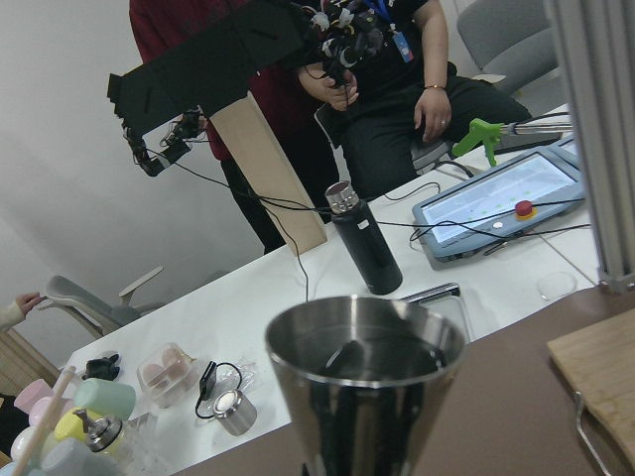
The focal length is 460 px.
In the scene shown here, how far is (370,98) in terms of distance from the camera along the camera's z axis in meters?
1.397

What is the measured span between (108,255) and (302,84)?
163.3cm

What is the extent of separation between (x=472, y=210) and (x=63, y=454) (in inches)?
31.38

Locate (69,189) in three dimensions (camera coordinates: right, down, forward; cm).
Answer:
(-123.9, -25.4, 230.4)

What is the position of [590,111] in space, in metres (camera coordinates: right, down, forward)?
(0.239, -0.113, 0.403)

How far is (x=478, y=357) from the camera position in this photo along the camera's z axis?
20.66 inches

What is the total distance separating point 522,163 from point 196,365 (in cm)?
80.0

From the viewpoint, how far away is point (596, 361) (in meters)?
0.439

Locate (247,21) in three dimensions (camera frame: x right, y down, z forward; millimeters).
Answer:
(-138, -430, 903)

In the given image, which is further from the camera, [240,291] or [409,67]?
[409,67]

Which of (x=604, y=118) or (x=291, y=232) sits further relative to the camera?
(x=291, y=232)

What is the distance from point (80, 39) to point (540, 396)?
2286 millimetres

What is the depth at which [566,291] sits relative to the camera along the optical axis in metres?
0.670

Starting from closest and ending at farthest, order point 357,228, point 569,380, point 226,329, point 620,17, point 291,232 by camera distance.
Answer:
point 620,17, point 569,380, point 357,228, point 226,329, point 291,232

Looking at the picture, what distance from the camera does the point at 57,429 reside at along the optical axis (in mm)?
722

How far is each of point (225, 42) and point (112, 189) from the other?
166.7cm

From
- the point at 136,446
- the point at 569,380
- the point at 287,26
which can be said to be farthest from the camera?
the point at 287,26

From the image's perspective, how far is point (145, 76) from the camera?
931mm

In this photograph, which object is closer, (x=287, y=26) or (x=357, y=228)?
(x=357, y=228)

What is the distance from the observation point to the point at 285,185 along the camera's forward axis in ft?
3.504

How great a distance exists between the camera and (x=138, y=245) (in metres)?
2.486

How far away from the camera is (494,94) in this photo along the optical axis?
128.4 centimetres

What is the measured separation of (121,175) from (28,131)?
446 mm
